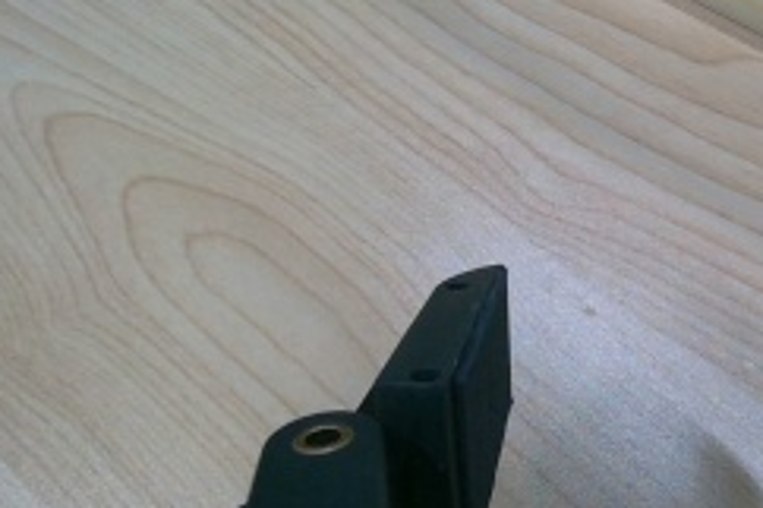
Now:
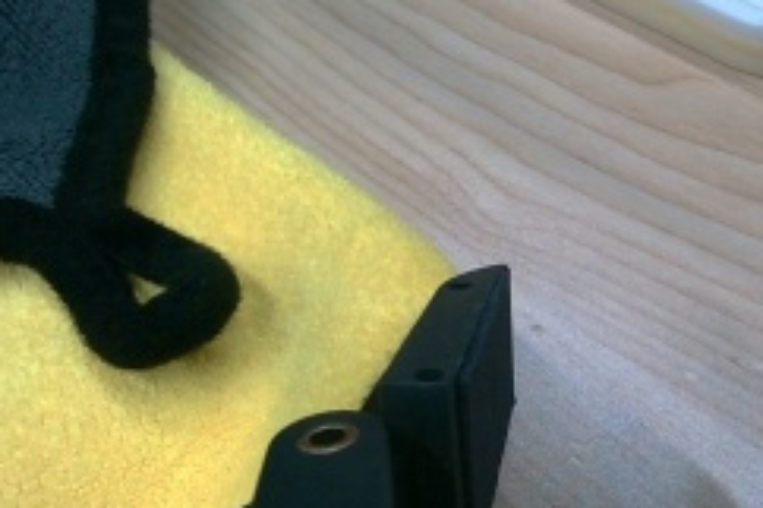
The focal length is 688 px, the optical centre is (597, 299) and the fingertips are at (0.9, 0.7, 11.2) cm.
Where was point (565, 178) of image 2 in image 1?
[618, 157]
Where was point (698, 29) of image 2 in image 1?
[754, 8]
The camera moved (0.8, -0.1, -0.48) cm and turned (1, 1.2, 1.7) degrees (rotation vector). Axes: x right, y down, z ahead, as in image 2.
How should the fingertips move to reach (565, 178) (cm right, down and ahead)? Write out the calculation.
In image 1: (618, 157)
Lens distortion: small
With the camera's turn undone = (618, 157) rotated by (-1, -1.2, -1.7) degrees = (600, 169)
Shift in x = 600 - 565 = 35 px
Pixels from centre = 600 - 597 = 3 px
Depth = (focal length * move right - pixels from centre * move ahead) / shift = (688 * 0.8 - 3 * (-0.48)) / 35 = (550.4 - (-1.44)) / 35 = 551.84 / 35 = 15.8 cm
Right of the camera = (x - centre x) * depth / focal length = (565 - 597) * 15.8 / 688 = -0.7 cm
Down from the camera = (y - centre y) * depth / focal length = (178 - 299) * 15.8 / 688 = -2.8 cm
From the fingertips = (right, down, depth) - fingertips = (-0.7, -2.8, 15.8) - (0.9, 0.7, 11.2) = (-1.6, -3.5, 4.6) cm
Would closing now pinch that exact spot? no
